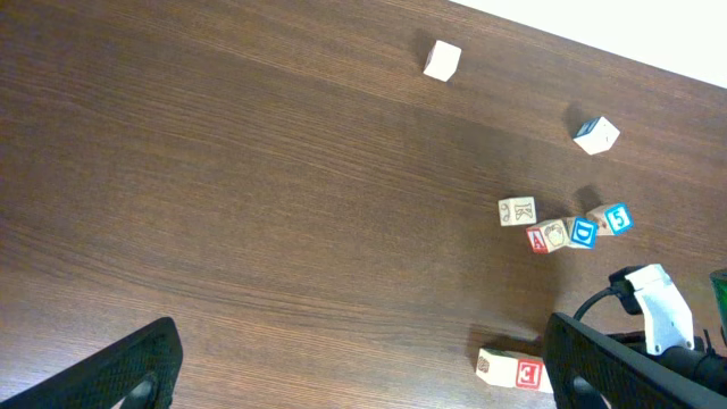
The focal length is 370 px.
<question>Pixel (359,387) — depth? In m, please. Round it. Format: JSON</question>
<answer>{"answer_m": 0.40}</answer>
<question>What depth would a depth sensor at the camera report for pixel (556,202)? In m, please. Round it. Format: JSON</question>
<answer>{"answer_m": 0.46}</answer>
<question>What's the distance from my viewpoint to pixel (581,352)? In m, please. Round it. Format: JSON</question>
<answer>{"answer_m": 0.08}</answer>
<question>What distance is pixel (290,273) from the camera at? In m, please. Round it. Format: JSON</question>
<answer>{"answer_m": 0.40}</answer>
